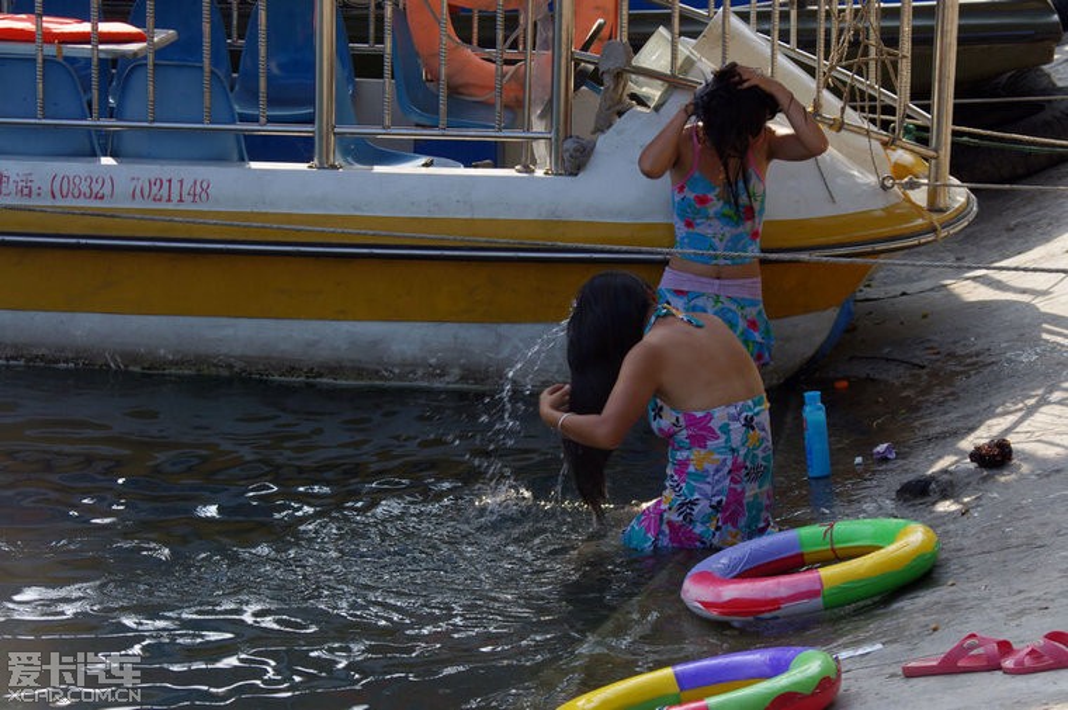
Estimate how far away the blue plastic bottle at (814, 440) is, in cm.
1151.6
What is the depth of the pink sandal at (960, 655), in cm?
667.6
